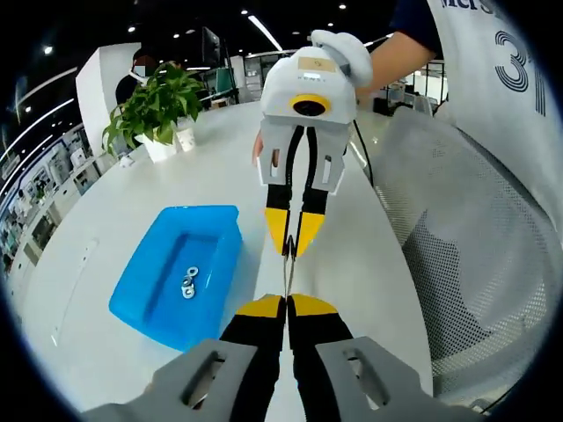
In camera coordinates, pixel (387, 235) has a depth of 226 mm.
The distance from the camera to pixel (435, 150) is 206 mm.
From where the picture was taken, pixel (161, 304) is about 168 mm away.
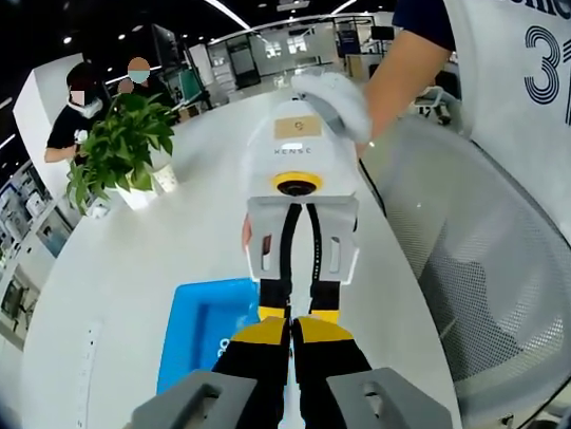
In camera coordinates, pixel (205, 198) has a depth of 539 mm.
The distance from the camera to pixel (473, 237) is 213 mm.
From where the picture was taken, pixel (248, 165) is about 120 mm away.
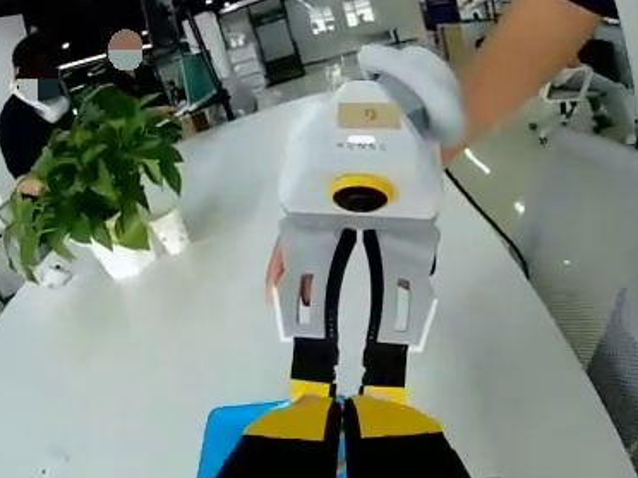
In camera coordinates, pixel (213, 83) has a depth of 1673 mm.
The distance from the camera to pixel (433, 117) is 142 mm.
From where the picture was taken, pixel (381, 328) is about 172 mm away.
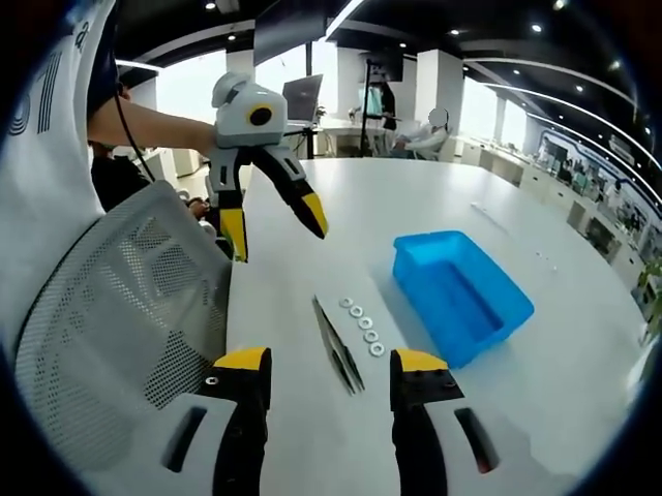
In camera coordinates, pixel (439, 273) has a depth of 286 mm.
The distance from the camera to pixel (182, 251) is 223 mm.
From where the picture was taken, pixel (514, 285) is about 194 mm away.
